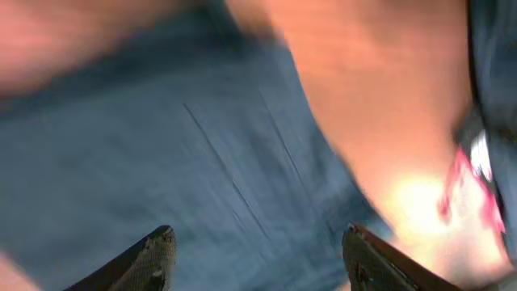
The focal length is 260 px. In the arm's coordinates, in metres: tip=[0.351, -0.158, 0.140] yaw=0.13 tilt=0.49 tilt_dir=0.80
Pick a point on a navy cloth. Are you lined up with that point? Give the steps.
Navy cloth: pixel (161, 153)
Where the gripper would land: (194, 158)
Error right in the picture ~ -0.026 m
Error up in the picture ~ 0.006 m
Picture right, in the arm's axes = (cos(yaw), sin(yaw)) = (cos(0.13), sin(0.13)) = (0.992, 0.130)
Picture up, in the arm's axes = (-sin(yaw), cos(yaw)) = (-0.130, 0.992)
Move = error right * picture right + error up * picture up = -0.026 * (0.992, 0.130) + 0.006 * (-0.130, 0.992) = (-0.027, 0.003) m
Goal = tip + move = (0.351, -0.158) + (-0.027, 0.003) = (0.324, -0.155) m
Distance to move = sqrt((-0.027)**2 + 0.003**2) = 0.027 m
Lined up (within 0.02 m)? 0.027 >= 0.02, so no
